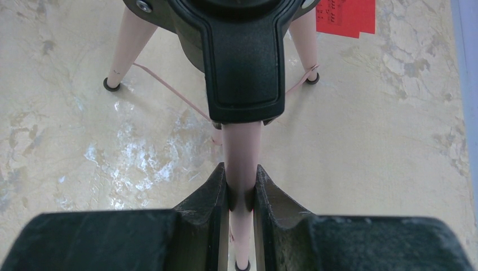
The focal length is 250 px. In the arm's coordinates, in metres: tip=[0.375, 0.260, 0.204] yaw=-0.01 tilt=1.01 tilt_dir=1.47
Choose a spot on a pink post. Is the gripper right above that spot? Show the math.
Pink post: at (241, 135)
Going straight down, the gripper lands at: (222, 184)
Offset right in the picture ≈ -0.007 m, after correcting for the viewing angle (in raw pixels, the point is right of the landing spot)
Offset up in the picture ≈ 0.017 m
Picture right, in the arm's axes = (cos(yaw), sin(yaw)) = (cos(-0.01), sin(-0.01)) = (1.000, -0.010)
Picture up, in the arm's axes = (-sin(yaw), cos(yaw)) = (0.010, 1.000)
Move = offset right * picture right + offset up * picture up = -0.007 * (1.000, -0.010) + 0.017 * (0.010, 1.000) = (-0.007, 0.017) m
Goal = tip + move = (0.375, 0.260) + (-0.007, 0.017) = (0.368, 0.277) m
Distance to move = sqrt((-0.007)^2 + 0.017^2) = 0.018 m
Lined up (within 0.02 m)? 0.018 < 0.02, so yes
